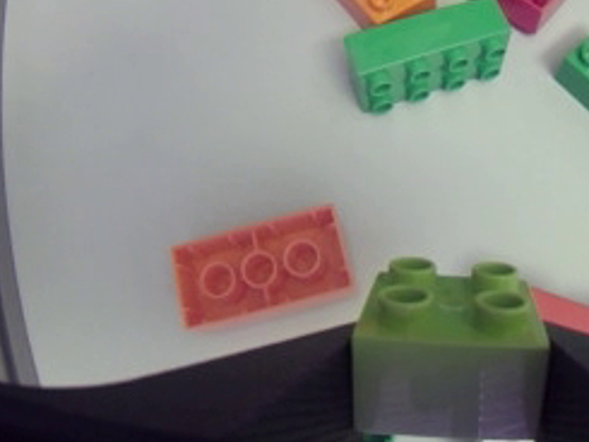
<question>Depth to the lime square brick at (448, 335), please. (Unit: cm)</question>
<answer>roughly 8.3 cm</answer>
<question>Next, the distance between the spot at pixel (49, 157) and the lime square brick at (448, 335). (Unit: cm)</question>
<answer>roughly 22.8 cm</answer>
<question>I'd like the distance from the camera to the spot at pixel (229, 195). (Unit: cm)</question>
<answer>roughly 22.5 cm</answer>
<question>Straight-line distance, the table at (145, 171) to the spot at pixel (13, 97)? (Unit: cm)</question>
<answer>roughly 10.6 cm</answer>
